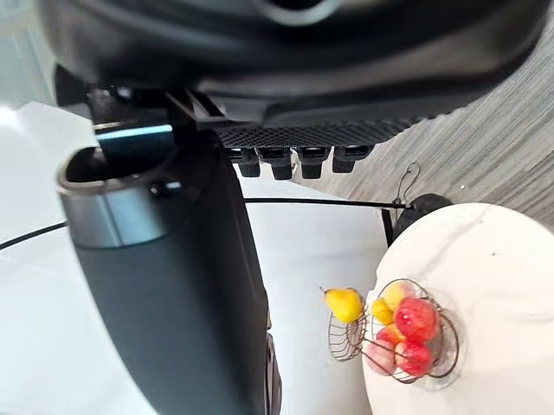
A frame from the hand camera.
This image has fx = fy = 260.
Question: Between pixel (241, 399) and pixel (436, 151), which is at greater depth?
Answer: Pixel (436, 151)

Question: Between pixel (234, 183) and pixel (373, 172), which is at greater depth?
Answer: Pixel (373, 172)

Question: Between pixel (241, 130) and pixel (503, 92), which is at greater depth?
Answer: Pixel (503, 92)

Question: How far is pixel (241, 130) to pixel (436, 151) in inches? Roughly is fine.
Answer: Approx. 49 in

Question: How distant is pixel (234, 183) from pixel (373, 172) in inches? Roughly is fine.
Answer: Approx. 59 in

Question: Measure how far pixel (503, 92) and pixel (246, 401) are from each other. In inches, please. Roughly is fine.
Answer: Approx. 48 in

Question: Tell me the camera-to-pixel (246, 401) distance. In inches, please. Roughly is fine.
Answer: Approx. 3 in

